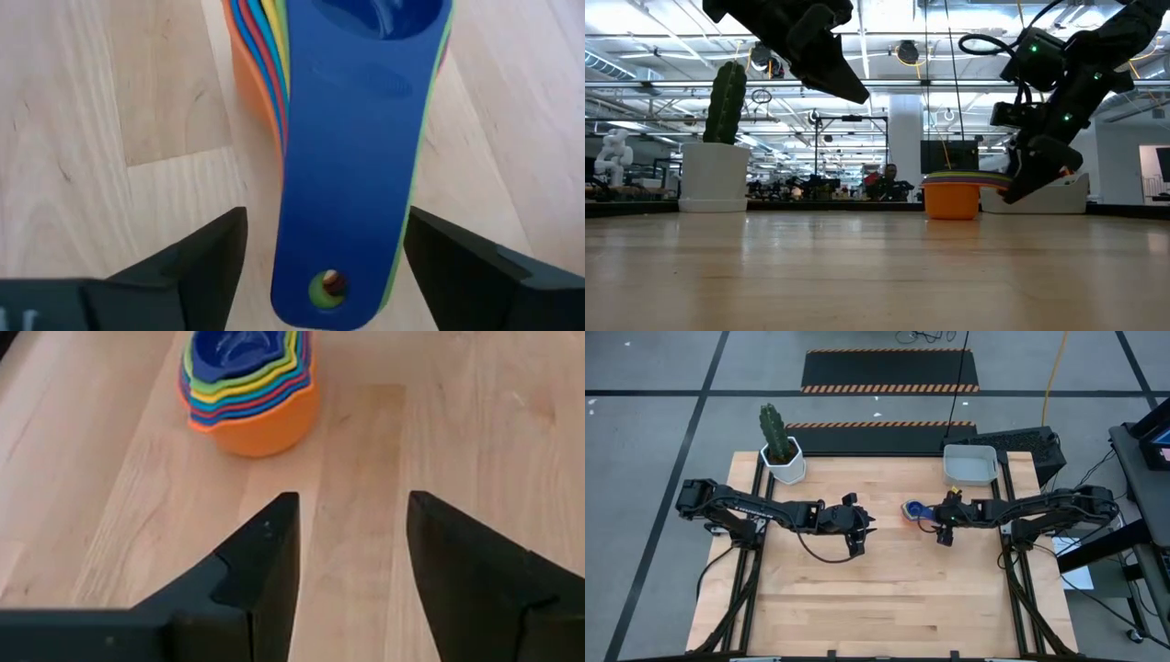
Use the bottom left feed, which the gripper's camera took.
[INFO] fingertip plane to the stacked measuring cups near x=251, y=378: 15.5 centimeters
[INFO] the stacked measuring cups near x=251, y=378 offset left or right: 4.4 centimeters to the left
